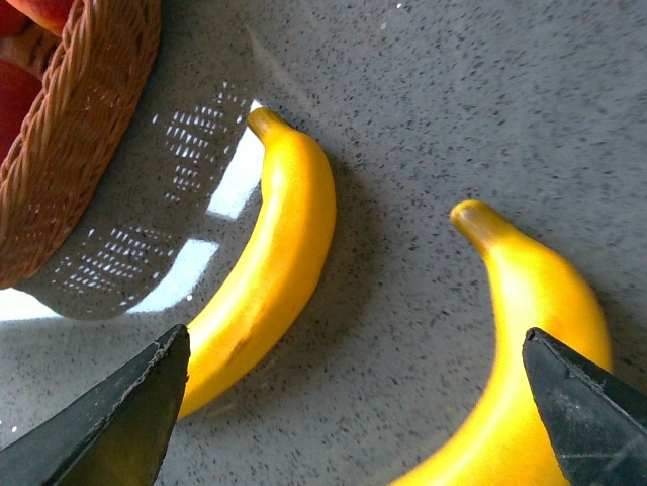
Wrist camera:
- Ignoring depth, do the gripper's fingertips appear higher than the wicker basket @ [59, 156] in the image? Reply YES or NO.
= NO
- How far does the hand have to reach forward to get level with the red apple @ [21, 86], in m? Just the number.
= 0.172
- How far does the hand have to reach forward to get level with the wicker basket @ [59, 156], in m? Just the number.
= 0.149
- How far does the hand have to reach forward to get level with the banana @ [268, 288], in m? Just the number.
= 0.075
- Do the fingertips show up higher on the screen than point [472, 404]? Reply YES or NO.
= YES
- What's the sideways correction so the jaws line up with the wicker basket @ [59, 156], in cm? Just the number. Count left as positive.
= +16.1
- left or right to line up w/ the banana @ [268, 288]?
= left
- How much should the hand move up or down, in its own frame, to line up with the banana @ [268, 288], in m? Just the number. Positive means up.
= -0.039
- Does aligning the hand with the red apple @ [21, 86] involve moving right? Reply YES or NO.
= NO
